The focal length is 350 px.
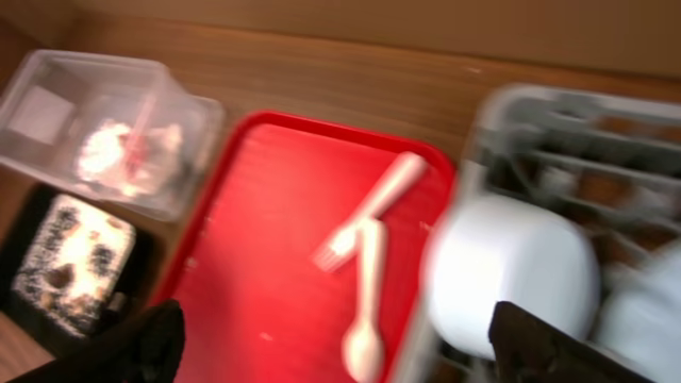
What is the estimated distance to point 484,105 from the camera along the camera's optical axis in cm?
36.8

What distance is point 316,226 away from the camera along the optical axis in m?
0.392

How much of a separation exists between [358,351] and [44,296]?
19.28 inches

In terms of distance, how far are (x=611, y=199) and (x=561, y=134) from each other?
0.077 m

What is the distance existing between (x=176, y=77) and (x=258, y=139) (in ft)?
0.733

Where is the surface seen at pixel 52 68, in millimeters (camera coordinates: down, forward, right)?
(-200, 560, -466)

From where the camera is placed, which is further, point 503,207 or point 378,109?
point 378,109

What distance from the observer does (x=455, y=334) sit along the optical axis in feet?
0.728

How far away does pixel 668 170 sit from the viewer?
0.901ft

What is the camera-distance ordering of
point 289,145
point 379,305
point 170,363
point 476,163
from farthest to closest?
1. point 289,145
2. point 379,305
3. point 476,163
4. point 170,363

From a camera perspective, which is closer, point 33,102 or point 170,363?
point 170,363

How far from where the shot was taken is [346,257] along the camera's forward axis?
0.368 m

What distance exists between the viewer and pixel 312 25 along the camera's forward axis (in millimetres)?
463

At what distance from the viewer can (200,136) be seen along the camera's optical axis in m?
0.492

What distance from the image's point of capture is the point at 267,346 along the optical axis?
1.212ft

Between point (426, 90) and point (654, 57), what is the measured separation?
7.97 inches

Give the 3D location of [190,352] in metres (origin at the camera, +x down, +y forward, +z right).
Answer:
(0.189, 0.399, -0.170)

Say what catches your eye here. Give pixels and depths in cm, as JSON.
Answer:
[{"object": "pale bowl", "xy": [515, 278], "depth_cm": 19.6}]
